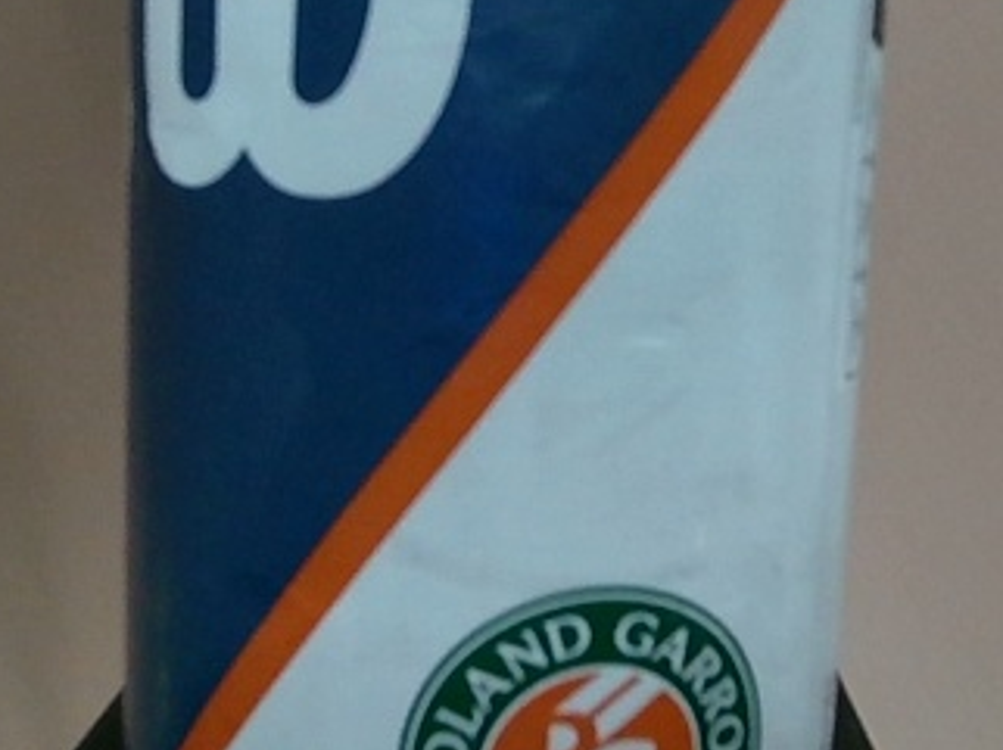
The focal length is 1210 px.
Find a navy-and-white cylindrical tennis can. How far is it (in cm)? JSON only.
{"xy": [499, 262], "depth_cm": 9.1}
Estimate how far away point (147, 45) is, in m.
0.103
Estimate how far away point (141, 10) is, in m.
0.104
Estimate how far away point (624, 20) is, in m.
0.090
